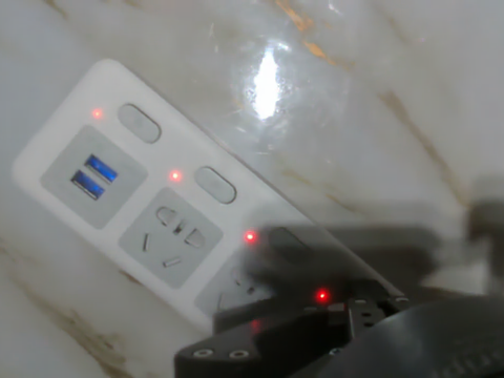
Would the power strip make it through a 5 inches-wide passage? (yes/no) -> Yes
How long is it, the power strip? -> Approx. 4 inches
